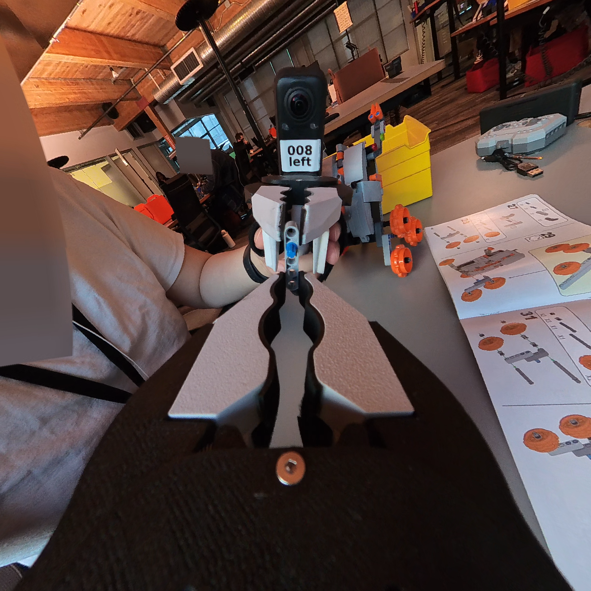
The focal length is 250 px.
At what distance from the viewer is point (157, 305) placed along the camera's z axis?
1.214 ft

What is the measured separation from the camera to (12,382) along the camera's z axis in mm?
235

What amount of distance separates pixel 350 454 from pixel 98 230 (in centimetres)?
42.1

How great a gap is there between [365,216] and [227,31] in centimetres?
689.6

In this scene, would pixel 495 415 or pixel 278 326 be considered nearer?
pixel 278 326

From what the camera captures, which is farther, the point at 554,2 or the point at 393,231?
the point at 554,2

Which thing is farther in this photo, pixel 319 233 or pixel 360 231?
pixel 360 231

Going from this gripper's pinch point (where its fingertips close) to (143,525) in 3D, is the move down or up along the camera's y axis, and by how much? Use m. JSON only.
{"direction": "down", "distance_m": 0.053}

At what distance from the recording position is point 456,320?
23.2 cm

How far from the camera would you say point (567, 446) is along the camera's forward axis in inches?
5.51

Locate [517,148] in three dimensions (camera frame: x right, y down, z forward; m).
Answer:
(0.340, -0.225, 0.379)

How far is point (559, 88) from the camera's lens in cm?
36.6

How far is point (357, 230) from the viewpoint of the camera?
1.016ft

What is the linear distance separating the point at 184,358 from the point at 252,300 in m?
0.037

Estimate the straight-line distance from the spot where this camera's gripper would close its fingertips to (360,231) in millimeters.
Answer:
188

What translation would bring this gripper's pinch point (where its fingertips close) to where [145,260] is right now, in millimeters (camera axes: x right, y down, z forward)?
(-233, -42, 235)

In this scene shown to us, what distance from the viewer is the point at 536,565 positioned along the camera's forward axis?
41mm

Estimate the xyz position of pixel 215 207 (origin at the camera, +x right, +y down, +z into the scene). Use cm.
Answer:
(-114.2, -126.6, 355.9)

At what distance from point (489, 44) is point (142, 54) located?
5781 mm

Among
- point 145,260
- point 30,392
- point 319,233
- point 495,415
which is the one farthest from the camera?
point 145,260

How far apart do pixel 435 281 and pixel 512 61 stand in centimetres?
469.4

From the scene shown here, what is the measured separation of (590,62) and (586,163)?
361.3 centimetres

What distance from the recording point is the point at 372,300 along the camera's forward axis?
30.5cm

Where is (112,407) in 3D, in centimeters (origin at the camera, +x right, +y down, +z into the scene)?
(-21.6, 13.2, 29.3)

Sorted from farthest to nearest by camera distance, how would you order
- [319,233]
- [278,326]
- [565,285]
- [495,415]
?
[565,285], [495,415], [319,233], [278,326]

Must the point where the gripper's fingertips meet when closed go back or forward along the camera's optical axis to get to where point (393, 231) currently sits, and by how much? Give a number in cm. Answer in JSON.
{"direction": "forward", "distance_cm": 14.4}

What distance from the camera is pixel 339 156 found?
30.4cm
